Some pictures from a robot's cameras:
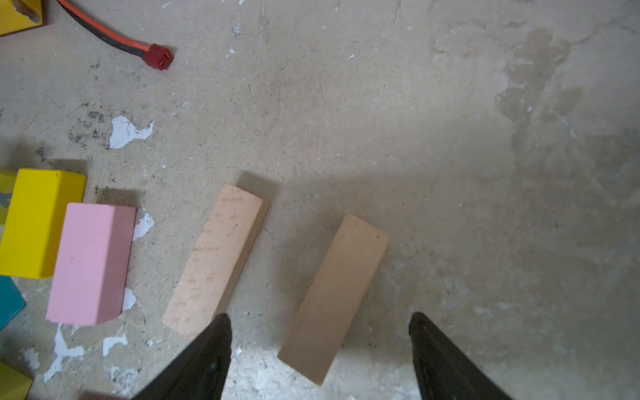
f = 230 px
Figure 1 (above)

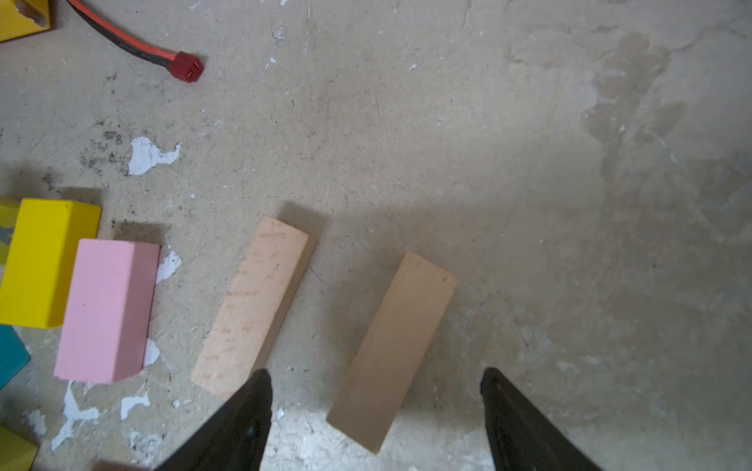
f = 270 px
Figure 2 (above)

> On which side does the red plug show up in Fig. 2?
left
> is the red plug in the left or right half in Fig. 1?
left
